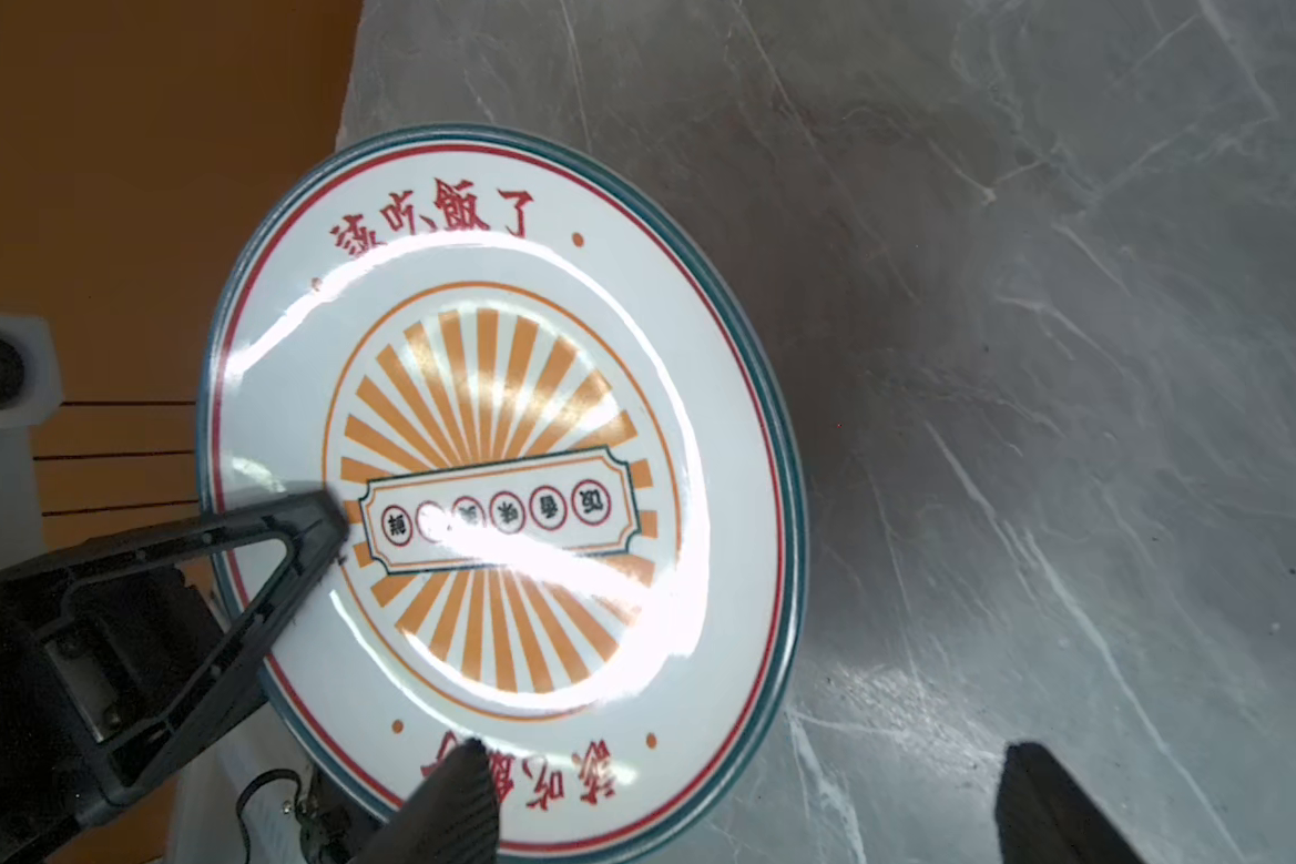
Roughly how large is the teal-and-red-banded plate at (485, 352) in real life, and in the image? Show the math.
Physical size ≈ 17.9 cm
Opposite edges: (381, 136), (634, 856)
Size in the image = √((634 - 381)² + (856 - 136)²) = 763 px
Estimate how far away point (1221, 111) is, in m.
0.187
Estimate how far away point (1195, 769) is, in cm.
18.4
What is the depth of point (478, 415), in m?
0.200
